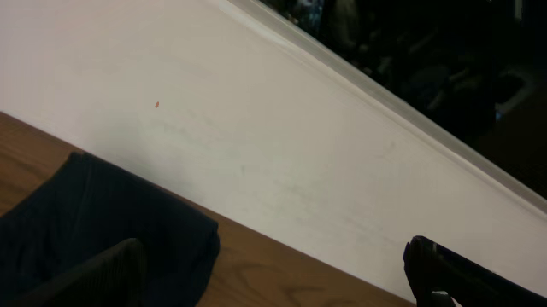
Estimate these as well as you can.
Hey, is the navy garment @ 96,207 within 20 centimeters of your fingertips right now? Return a boolean. False
